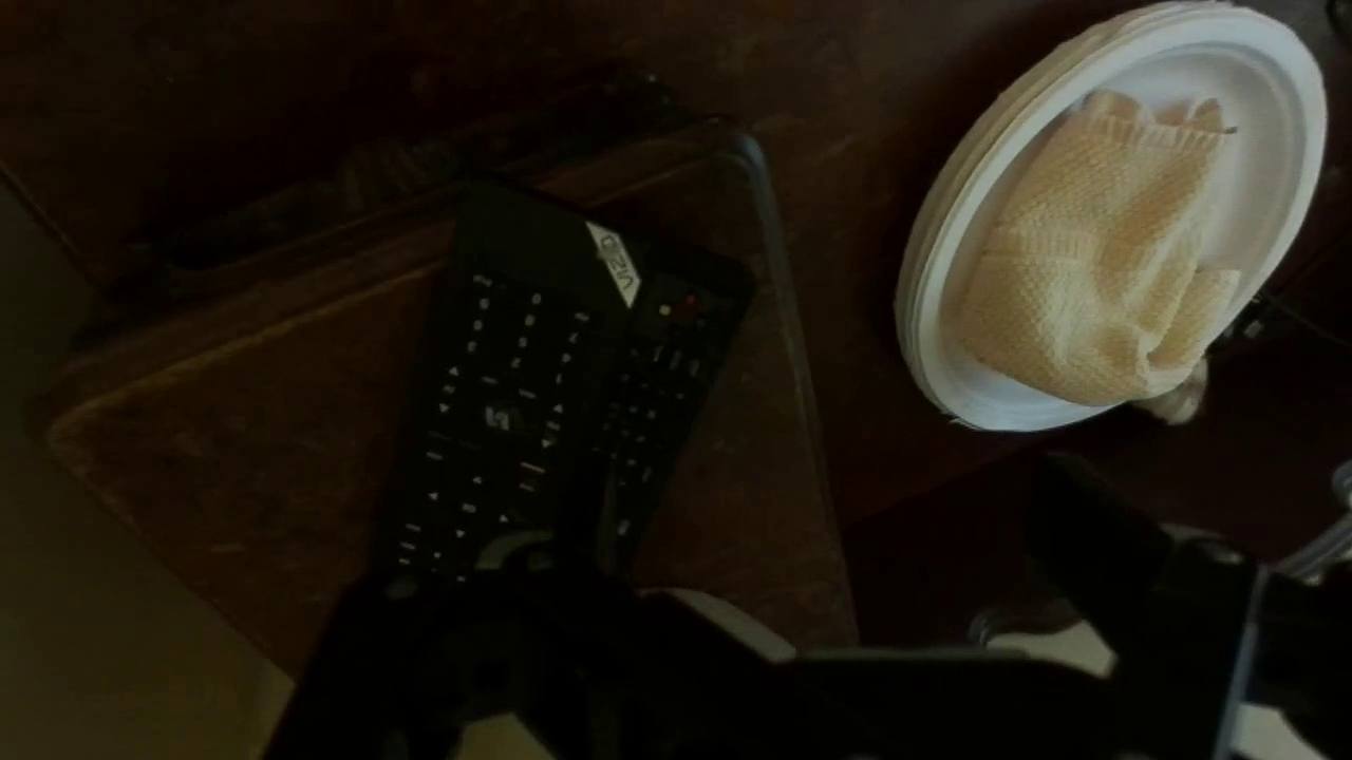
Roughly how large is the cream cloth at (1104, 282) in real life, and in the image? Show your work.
Real span ≈ 14.4 cm
Edge pixels: (1059, 397), (1168, 125)
Span in pixels = √((1168 − 1059)² + (397 − 125)²) = 293 px
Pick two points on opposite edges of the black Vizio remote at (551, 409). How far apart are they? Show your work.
Real span ≈ 8.7 cm
Edge pixels: (417, 369), (680, 448)
Span in pixels = √((680 − 417)² + (448 − 369)²) = 275 px
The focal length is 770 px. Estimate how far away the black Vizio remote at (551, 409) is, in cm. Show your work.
Distance = focal length × real span / span in pixels = 770 × 8.7 / 275 = 24.4 cm
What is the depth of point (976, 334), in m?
0.424
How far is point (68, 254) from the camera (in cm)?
30.8
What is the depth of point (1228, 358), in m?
0.586
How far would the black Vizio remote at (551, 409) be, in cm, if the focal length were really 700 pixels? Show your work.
Distance = focal length × real span / span in pixels = 700 × 8.7 / 275 = 22.1 cm
